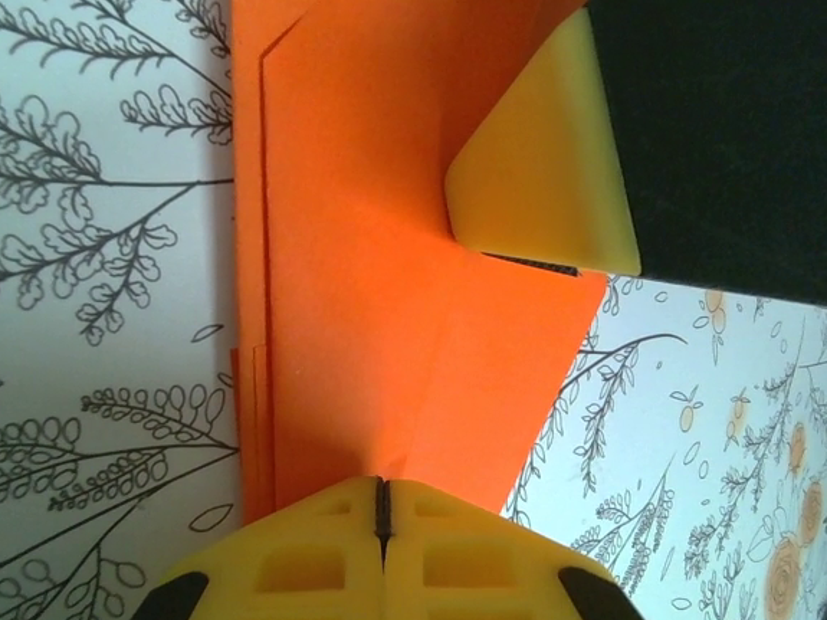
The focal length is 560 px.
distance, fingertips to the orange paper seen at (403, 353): 0.027 m
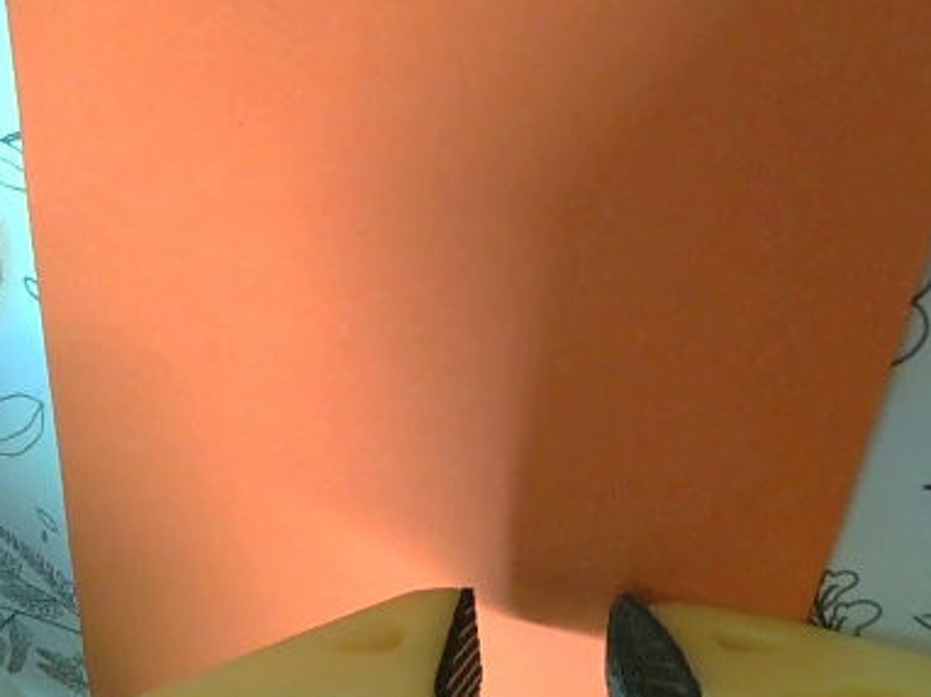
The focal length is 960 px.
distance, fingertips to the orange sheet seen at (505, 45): 0.056 m
